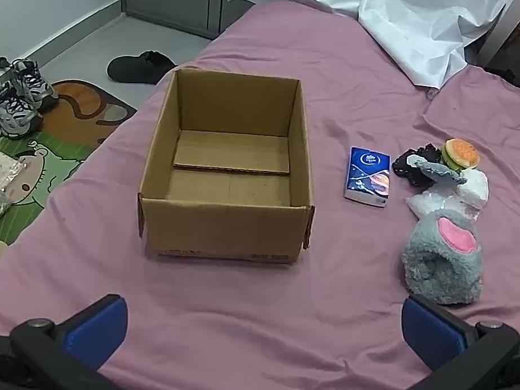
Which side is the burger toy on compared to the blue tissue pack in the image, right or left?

right

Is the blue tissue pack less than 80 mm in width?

yes

